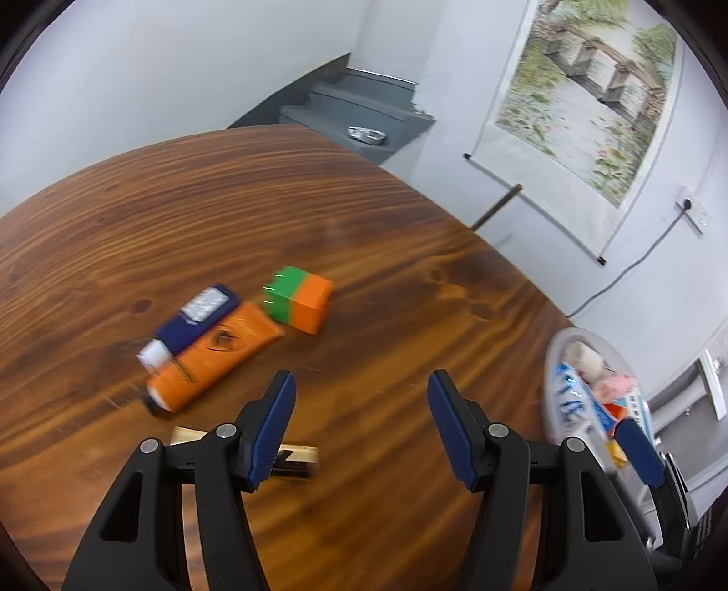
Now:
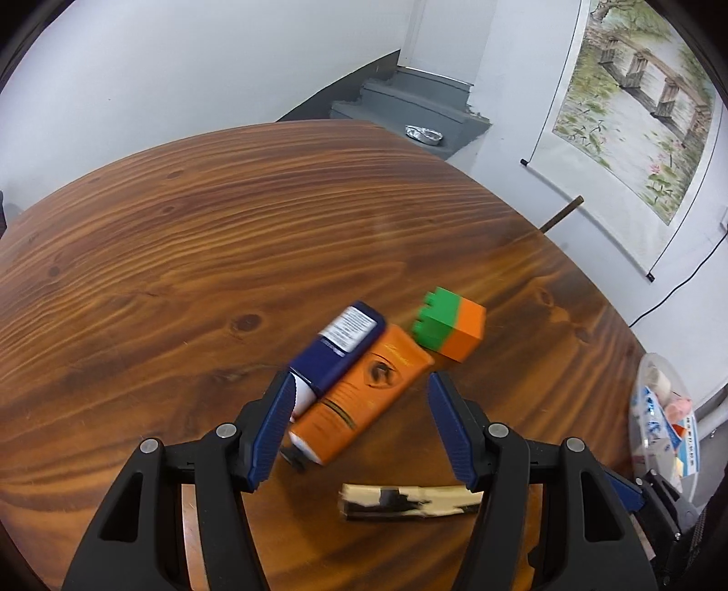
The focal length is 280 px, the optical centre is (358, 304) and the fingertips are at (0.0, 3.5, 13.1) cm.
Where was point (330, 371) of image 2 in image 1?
[184, 338]
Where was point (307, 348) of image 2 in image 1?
[170, 320]
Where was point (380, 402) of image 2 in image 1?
[218, 362]
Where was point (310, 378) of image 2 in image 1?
[168, 343]
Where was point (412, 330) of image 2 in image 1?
[265, 305]
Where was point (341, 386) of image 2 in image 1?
[189, 349]
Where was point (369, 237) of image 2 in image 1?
[256, 231]
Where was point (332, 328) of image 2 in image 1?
[191, 305]
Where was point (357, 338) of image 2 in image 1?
[208, 310]
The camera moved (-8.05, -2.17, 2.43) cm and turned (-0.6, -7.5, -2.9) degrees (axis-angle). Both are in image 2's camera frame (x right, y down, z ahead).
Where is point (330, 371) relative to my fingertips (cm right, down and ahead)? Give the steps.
Same point in image 1: (184, 338)
Lens distortion: too large to triangulate
Estimated depth ≈ 14.7 cm
Right of the camera = (x - centre x) × depth / focal length = (330 - 358) × 14.7 / 280 = -1.5 cm
Down from the camera = (y - centre y) × depth / focal length = (371 - 304) × 14.7 / 280 = 3.5 cm
From the fingertips = (right, down, depth) - fingertips = (-1.5, 3.5, 14.7) - (0.0, 3.5, 13.1) = (-1.5, 0.0, 1.6) cm
Would the fingertips close on that exact spot? no
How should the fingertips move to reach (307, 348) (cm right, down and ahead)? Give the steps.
Same point in image 1: (170, 320)
Lens distortion: too large to triangulate
Estimated depth ≈ 15.4 cm
Right of the camera = (x - centre x) × depth / focal length = (307 - 358) × 15.4 / 280 = -2.8 cm
Down from the camera = (y - centre y) × depth / focal length = (348 - 304) × 15.4 / 280 = 2.4 cm
From the fingertips = (right, down, depth) - fingertips = (-2.8, 2.4, 15.4) - (0.0, 3.5, 13.1) = (-2.8, -1.1, 2.3) cm
Would the fingertips close on that exact spot? no
